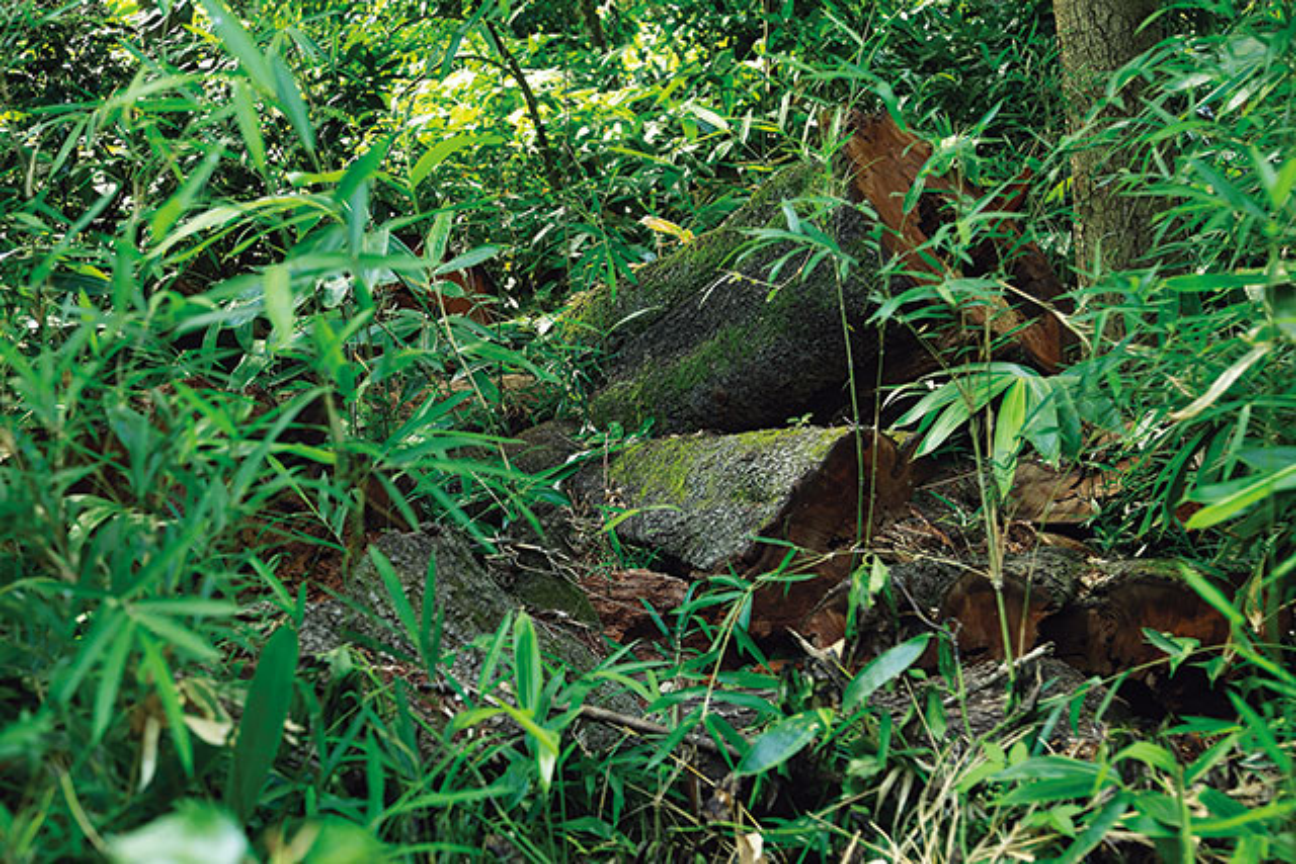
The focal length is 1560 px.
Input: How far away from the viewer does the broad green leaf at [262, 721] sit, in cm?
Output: Its depth is about 194.9 cm.
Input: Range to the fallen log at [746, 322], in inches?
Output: The depth is 146.4 in.
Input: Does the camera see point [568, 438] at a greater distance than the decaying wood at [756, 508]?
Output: yes
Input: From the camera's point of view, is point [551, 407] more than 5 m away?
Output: no
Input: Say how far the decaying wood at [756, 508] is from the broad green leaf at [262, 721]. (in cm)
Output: Looks like 148.6 cm.
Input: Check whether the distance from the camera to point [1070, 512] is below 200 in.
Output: yes
